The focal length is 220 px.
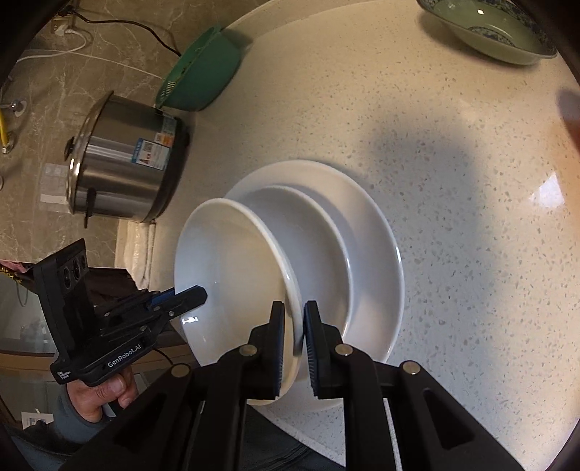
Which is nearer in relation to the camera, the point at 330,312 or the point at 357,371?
the point at 357,371

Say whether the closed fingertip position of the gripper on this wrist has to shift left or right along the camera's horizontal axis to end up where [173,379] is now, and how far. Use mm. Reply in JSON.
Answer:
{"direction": "left", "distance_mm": 42}

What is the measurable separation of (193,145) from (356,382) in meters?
0.422

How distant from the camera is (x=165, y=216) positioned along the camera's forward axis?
1.269 feet

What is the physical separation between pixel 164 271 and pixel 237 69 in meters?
0.402

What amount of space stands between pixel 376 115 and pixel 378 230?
0.105 meters

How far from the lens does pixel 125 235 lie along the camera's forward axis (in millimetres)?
494

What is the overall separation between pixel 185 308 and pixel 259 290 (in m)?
0.080

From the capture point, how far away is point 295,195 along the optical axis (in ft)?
0.548

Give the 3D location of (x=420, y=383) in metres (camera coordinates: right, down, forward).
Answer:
(0.044, 0.044, 0.056)

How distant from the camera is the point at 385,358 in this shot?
130mm

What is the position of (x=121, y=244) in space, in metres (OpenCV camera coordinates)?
(-0.473, -0.021, 0.497)

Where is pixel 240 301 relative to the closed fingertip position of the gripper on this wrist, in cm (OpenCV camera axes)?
(-4.3, 0.5, 4.9)

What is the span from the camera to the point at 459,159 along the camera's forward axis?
11.5 cm

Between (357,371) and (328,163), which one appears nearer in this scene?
(357,371)

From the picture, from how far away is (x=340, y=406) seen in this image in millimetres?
154

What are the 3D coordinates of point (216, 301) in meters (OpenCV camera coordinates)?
(-0.068, 0.046, 0.195)

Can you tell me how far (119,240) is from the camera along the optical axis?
493 mm

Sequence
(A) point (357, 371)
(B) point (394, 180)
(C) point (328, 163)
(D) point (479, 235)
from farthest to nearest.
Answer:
(C) point (328, 163) > (B) point (394, 180) > (D) point (479, 235) > (A) point (357, 371)

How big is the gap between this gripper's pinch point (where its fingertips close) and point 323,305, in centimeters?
3.8

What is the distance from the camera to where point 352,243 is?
0.151 metres

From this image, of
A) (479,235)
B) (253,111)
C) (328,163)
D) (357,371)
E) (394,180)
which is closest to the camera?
(357,371)

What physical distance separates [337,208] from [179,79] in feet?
1.096

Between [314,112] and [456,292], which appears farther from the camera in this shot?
[314,112]

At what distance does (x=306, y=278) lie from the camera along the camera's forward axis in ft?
0.558

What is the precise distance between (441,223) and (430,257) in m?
0.025

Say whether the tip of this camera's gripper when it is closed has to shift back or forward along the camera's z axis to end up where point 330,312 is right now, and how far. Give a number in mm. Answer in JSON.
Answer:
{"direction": "forward", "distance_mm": 26}
